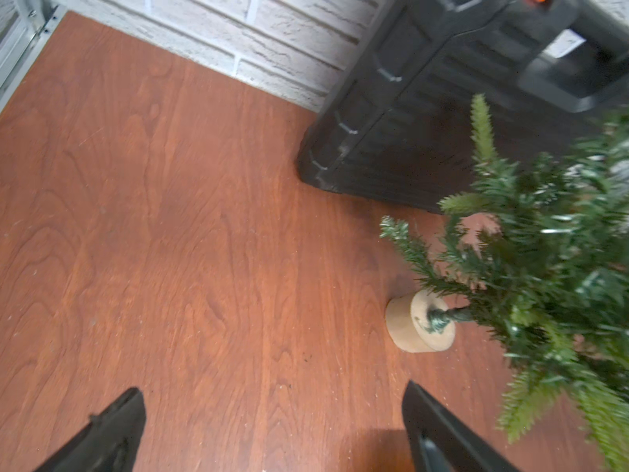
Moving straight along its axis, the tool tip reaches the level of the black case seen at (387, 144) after 27.3 cm.
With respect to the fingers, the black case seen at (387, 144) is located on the right.
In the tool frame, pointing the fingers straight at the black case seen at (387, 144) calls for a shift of 13.5 cm right and 4.3 cm up.
